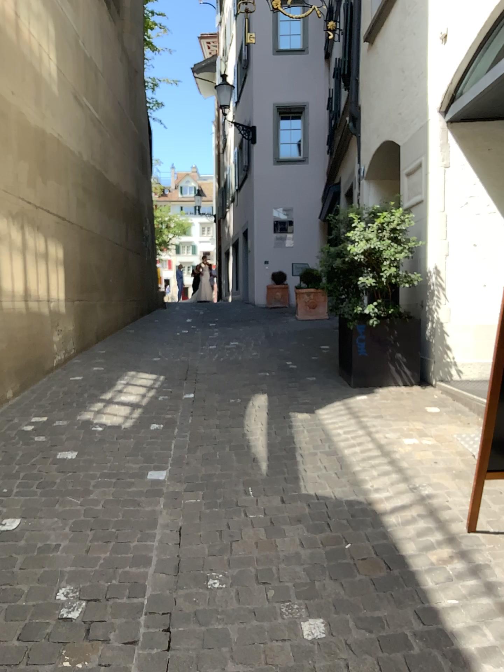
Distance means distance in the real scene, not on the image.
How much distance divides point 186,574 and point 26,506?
1.01 m

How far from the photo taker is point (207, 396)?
16.1 ft

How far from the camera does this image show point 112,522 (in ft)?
8.79

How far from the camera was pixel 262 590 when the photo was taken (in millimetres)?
2184

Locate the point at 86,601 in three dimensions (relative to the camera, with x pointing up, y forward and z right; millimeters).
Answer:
(-1003, 2119, -625)

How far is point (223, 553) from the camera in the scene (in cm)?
243

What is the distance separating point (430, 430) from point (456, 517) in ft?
3.68

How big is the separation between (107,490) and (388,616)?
1618mm

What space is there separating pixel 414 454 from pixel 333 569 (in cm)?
127

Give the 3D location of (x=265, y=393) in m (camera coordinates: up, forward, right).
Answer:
(-0.52, 4.95, 0.11)

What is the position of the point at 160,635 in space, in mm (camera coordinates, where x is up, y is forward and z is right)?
(-1045, 1957, -322)

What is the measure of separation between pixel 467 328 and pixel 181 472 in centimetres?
292

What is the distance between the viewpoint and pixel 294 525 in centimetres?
264

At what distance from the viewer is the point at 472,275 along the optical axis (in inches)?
192

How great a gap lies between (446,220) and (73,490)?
380 cm

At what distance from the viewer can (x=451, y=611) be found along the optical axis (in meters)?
2.00

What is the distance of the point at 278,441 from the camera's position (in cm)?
373

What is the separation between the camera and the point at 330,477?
3.11 metres
